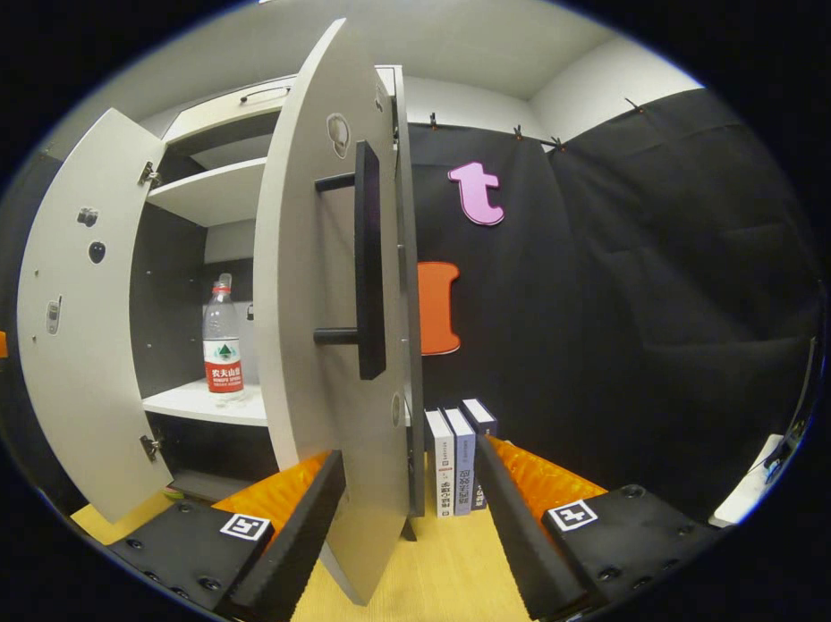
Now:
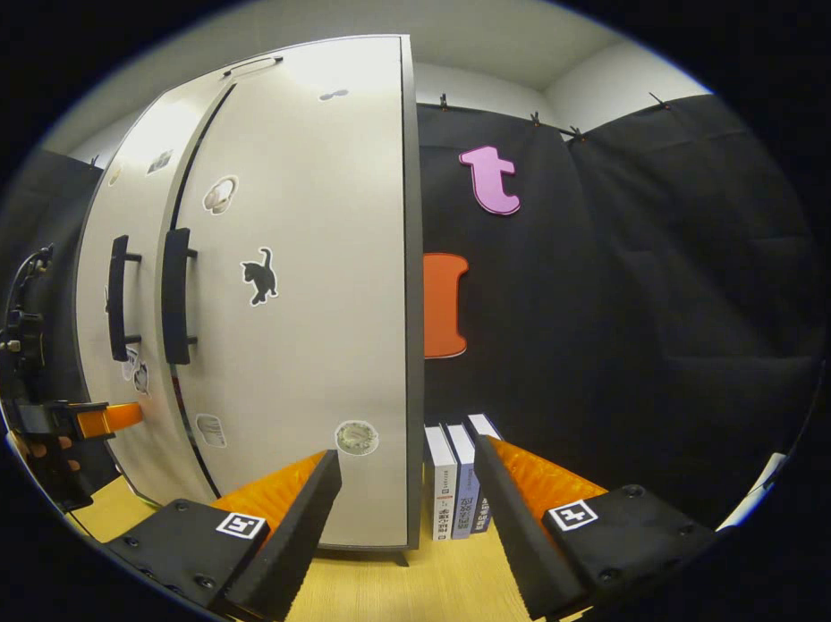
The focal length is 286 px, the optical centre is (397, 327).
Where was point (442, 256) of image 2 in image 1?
[435, 264]
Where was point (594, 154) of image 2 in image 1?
[573, 162]
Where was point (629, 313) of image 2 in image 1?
[608, 309]
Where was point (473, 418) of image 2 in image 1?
[468, 403]
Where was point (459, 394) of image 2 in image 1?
[454, 385]
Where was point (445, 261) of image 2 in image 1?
[438, 269]
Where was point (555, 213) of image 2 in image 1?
[537, 220]
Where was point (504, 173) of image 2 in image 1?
[488, 187]
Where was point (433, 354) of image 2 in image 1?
[429, 351]
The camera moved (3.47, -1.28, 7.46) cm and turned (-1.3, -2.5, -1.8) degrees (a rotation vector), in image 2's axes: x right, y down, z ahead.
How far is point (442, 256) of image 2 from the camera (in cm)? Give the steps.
In image 1: (435, 264)
Lens distortion: too large to triangulate
Depth ~ 79.0 cm
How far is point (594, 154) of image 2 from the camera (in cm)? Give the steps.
In image 1: (573, 162)
Lens distortion: too large to triangulate
Depth ~ 68.5 cm
